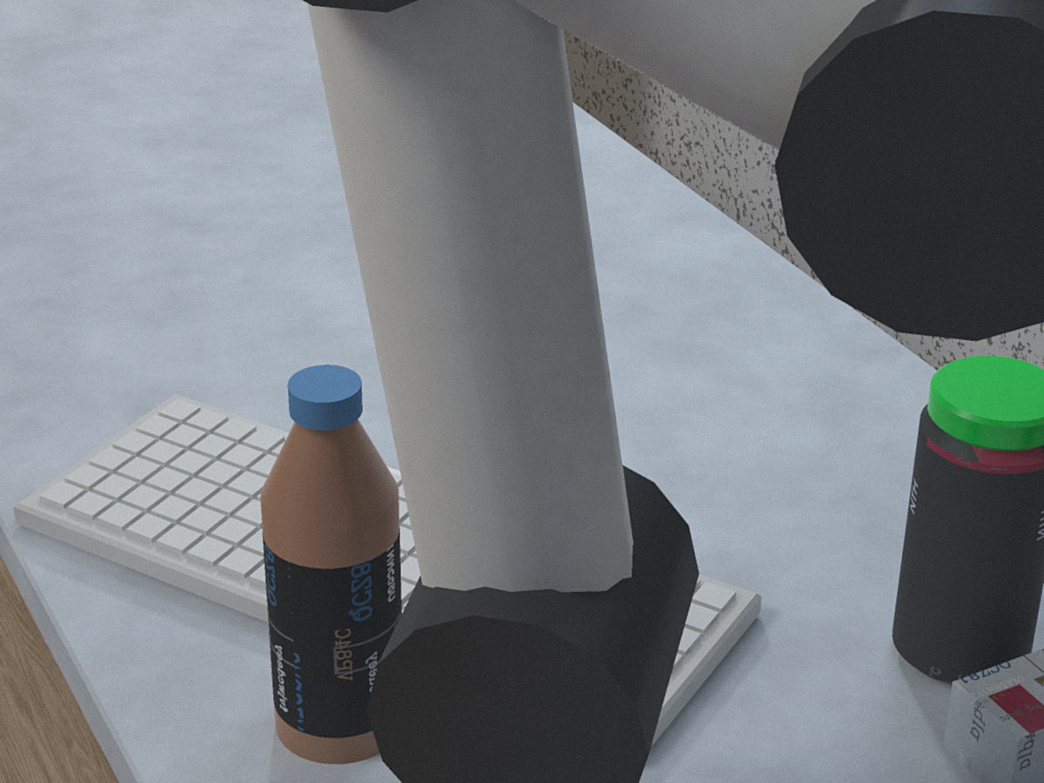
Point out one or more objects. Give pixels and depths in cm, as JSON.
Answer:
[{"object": "bottle", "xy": [329, 569], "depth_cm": 84.7}]

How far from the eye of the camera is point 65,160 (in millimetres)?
1434

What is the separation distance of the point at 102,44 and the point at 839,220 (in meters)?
1.151

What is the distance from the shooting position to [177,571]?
100.2 cm

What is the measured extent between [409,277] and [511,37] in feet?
0.271

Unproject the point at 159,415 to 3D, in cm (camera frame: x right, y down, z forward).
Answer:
(-19.7, 1.3, 111.9)

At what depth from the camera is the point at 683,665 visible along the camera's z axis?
0.941 meters

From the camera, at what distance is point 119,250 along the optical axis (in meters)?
1.318

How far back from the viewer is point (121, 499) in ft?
3.447

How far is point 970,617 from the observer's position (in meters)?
0.924

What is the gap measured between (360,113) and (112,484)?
490mm

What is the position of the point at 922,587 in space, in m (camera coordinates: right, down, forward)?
(0.181, 0.089, 0.932)

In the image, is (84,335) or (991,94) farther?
(84,335)

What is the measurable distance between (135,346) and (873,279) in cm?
71.5

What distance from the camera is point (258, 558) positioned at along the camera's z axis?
1003 mm

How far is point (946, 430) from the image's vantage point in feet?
2.924

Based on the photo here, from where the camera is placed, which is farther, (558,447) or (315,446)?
(315,446)
